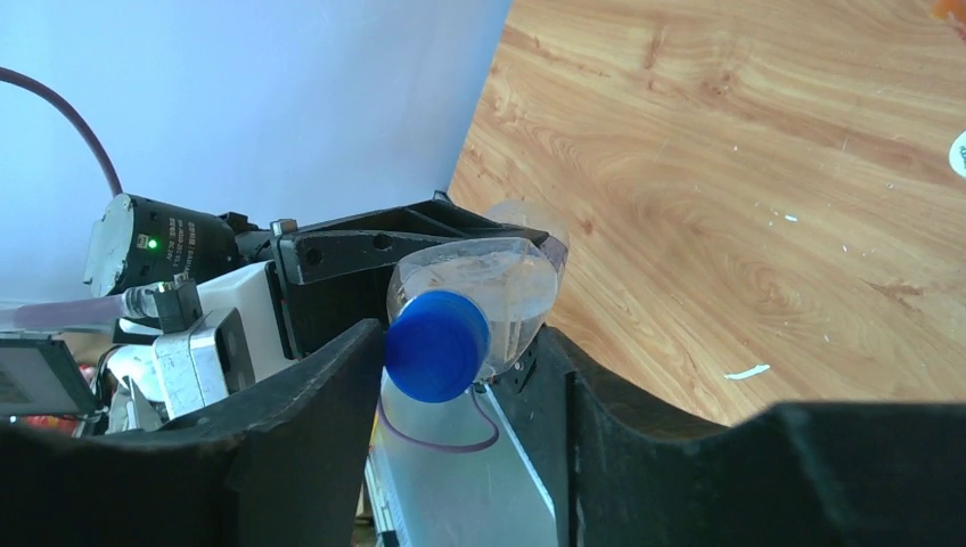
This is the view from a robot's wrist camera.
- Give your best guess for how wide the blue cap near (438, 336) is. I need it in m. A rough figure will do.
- It's about 0.03 meters across.
